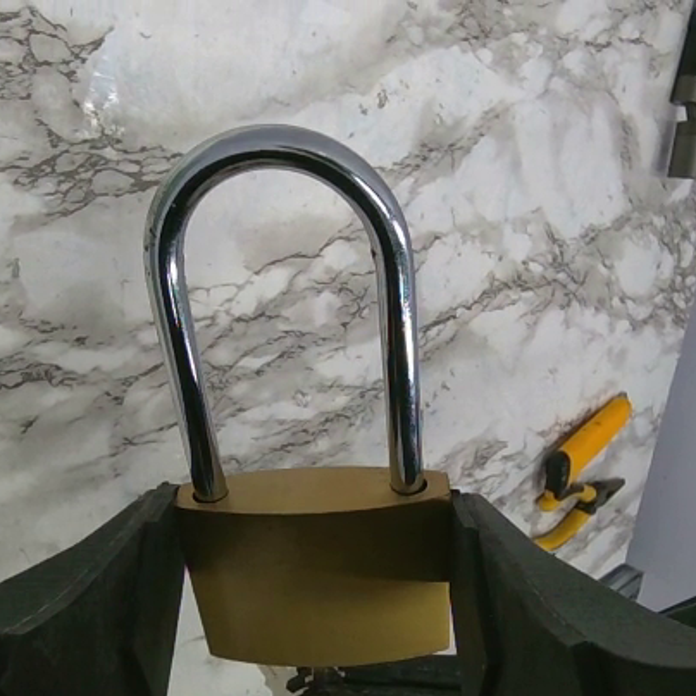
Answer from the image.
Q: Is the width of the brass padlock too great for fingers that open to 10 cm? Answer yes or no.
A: No.
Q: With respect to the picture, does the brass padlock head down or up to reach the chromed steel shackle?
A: Up.
